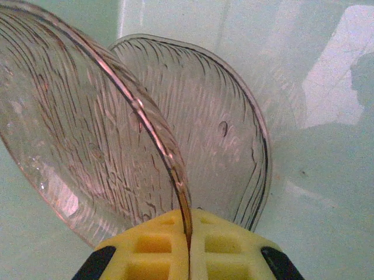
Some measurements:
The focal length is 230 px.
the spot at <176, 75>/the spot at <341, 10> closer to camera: the spot at <341, 10>
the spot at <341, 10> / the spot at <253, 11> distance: 0.04 m
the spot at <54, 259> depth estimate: 0.15 m
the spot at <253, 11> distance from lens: 0.11 m
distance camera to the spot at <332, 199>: 0.10 m
